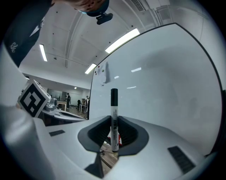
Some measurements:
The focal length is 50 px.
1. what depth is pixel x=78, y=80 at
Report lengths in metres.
about 3.541 m
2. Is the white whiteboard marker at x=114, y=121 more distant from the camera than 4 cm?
yes
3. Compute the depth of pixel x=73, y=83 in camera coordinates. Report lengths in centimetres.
about 329.6 cm
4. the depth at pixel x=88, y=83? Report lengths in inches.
about 163.2 in
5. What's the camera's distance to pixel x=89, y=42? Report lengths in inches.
about 66.5 in
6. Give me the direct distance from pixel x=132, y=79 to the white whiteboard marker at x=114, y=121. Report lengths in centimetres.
about 28.1 cm
